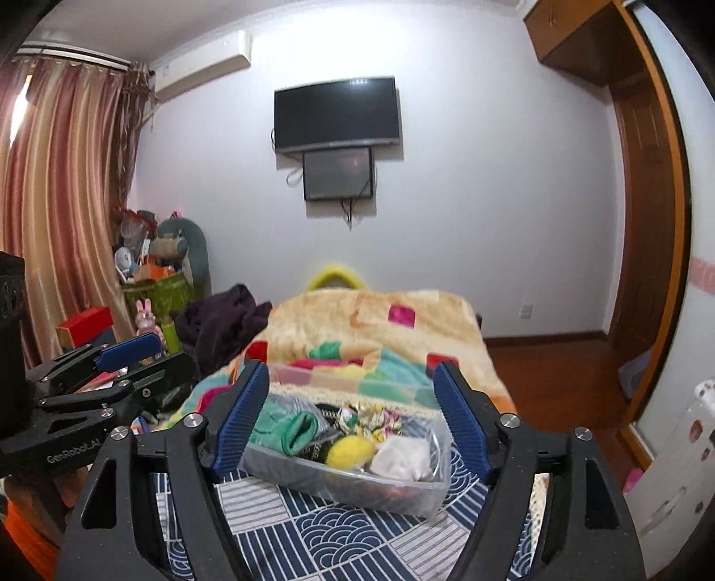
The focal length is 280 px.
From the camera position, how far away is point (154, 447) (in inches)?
2.47

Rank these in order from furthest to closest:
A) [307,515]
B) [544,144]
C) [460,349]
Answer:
[544,144]
[460,349]
[307,515]

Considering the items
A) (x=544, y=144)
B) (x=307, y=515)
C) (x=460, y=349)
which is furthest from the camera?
(x=544, y=144)

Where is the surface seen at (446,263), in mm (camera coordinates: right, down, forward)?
(577, -203, 1560)

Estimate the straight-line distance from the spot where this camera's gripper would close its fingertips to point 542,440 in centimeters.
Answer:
9.0

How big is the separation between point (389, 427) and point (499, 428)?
11.30 inches

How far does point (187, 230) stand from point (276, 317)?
3.922ft

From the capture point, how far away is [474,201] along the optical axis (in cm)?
142.2

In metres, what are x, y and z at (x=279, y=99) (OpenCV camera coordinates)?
(-0.415, -1.180, 1.303)

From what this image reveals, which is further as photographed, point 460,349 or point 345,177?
point 345,177

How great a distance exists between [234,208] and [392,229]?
100.2 centimetres

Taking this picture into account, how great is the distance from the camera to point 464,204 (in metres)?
1.435

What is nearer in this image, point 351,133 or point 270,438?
point 270,438

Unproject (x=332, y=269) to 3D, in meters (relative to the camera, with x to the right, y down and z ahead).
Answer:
(-0.097, -0.163, 1.636)

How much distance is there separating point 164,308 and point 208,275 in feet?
1.520

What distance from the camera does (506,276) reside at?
5.021 ft

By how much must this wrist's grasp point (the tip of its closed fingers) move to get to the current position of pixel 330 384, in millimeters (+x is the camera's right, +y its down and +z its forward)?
(-31, 105, 305)

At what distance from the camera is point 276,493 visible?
0.818 ft

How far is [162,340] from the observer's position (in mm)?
992

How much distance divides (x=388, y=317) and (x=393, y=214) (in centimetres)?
87.8

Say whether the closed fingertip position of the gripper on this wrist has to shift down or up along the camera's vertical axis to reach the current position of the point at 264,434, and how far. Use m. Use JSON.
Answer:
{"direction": "down", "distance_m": 0.113}

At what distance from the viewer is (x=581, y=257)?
139.5 centimetres

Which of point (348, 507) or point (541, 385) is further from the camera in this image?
point (541, 385)

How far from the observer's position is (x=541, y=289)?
59.74 inches

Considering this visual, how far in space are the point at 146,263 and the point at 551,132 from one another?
274.0 cm

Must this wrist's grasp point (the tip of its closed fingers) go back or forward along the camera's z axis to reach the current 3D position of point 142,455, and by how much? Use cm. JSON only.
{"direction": "back", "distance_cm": 7.1}

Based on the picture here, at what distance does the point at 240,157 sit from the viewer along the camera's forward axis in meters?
1.505
